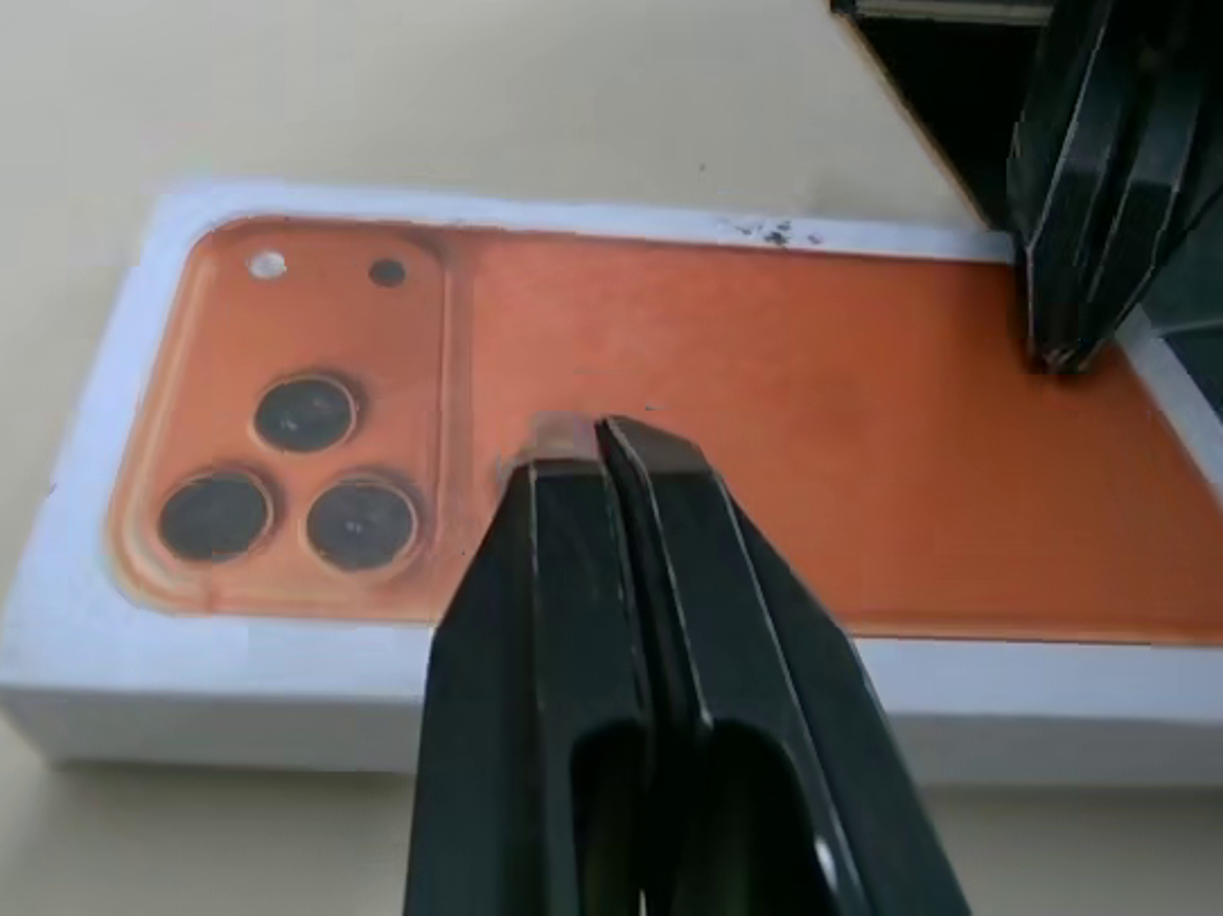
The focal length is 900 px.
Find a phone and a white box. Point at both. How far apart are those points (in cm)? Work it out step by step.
Phone: at (357, 375), depth ≈ 12.8 cm
White box: at (102, 677), depth ≈ 9.7 cm
Gap in the image plane ≈ 4.1 cm
Depth gap = 12.8 - 9.7 = 3.1 cm
Distance = √(gap in the image plane² + depth gap²) = √(4.1² + 3.1²) = 5.1 cm
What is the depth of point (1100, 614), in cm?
11.0
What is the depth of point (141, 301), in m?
0.132
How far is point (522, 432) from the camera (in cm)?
12.3
